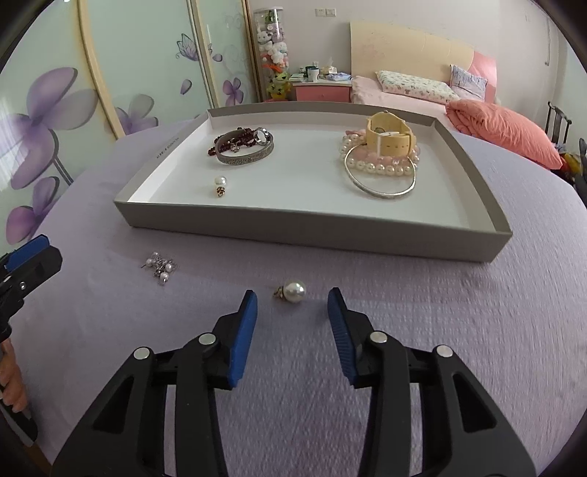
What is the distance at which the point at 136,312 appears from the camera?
127 millimetres

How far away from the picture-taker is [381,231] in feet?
0.405

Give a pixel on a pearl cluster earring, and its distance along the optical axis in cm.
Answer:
(161, 266), 14.6 cm

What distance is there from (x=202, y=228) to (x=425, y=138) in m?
0.278

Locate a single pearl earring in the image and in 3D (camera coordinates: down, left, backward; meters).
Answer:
[292, 292], at (0.030, 0.000, -0.124)

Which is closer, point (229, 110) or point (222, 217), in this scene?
point (222, 217)

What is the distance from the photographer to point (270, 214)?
13.0 centimetres

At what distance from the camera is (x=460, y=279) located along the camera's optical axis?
0.124 meters

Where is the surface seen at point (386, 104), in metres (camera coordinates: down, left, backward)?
(-0.820, -0.575, -1.121)

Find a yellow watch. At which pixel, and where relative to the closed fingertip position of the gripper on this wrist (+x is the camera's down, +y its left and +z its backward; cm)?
(391, 138), offset (-12.1, -8.1, -3.5)

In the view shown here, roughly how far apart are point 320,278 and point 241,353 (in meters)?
0.073

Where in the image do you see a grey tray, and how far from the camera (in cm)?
(316, 229), 13.4 cm

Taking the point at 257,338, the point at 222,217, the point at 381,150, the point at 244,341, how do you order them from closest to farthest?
the point at 244,341 → the point at 257,338 → the point at 222,217 → the point at 381,150

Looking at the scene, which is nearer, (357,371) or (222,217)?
(357,371)

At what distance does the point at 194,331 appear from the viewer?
0.119m

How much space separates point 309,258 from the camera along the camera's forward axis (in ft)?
0.480

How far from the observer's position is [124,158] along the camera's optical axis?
0.305 m

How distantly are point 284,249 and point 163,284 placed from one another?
3.61 inches

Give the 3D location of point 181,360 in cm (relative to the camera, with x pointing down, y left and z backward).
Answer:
(4.1, 3.8, -6.1)

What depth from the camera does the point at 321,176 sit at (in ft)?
0.650

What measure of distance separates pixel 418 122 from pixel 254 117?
0.731 feet
